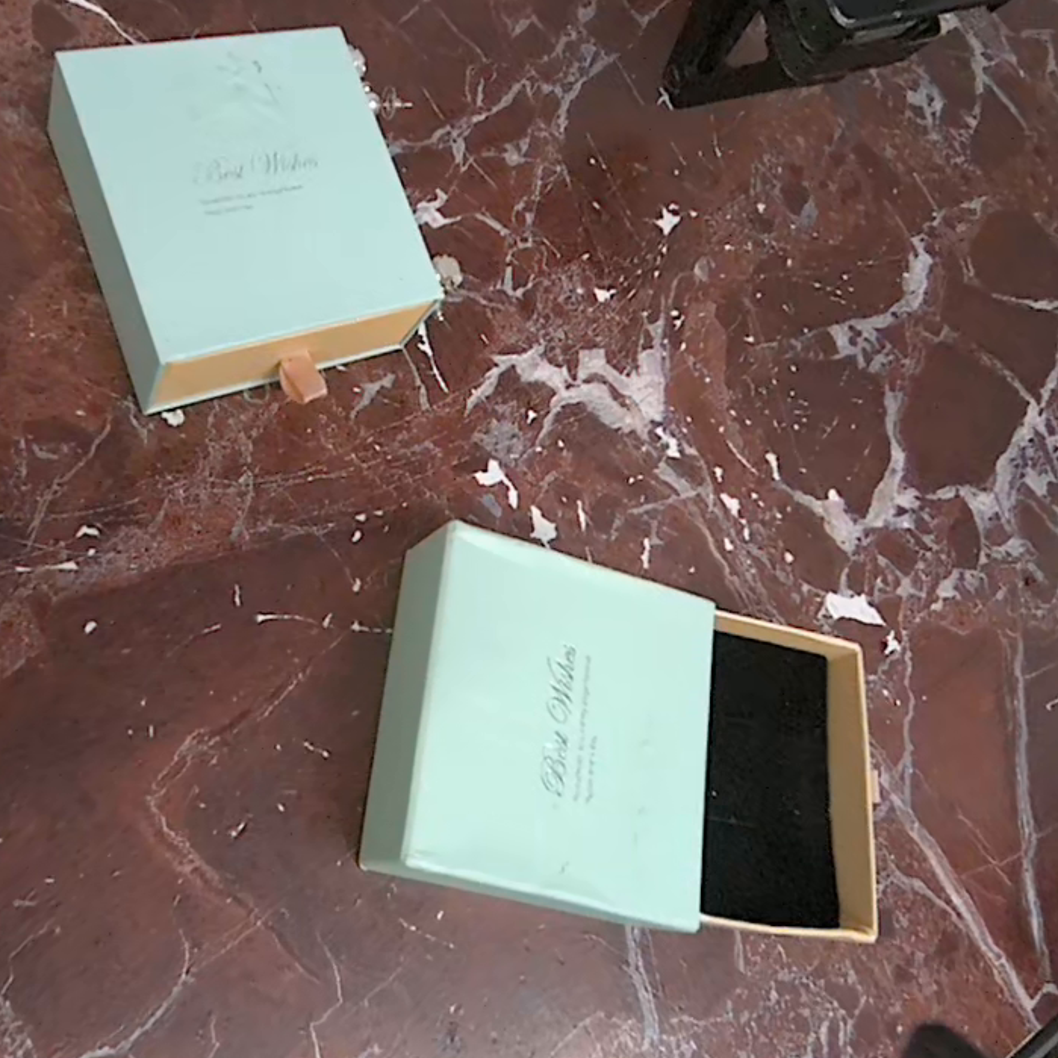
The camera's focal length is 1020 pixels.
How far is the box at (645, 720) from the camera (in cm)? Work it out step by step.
True size ≈ 9.3 cm
Opposite edges: (604, 918), (673, 589)
Apparent size = √((673 - 604)² + (918 - 589)²) = 336 px
Distance from the camera = focal length × true size / apparent size = 1020 × 9.3 / 336 = 28.2 cm
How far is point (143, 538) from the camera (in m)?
0.295
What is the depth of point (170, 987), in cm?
26.5
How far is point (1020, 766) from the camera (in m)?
0.395
